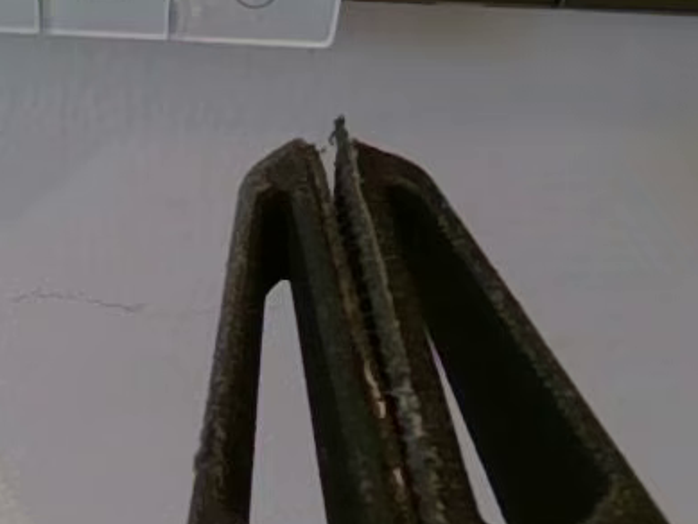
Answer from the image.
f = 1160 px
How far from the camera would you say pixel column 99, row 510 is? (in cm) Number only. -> 24.8
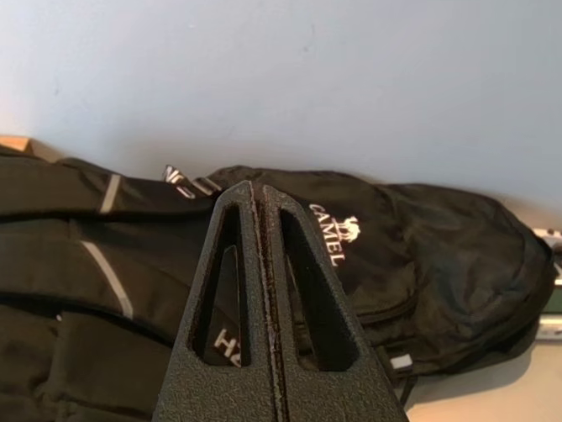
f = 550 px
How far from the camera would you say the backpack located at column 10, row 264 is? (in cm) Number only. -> 43.3
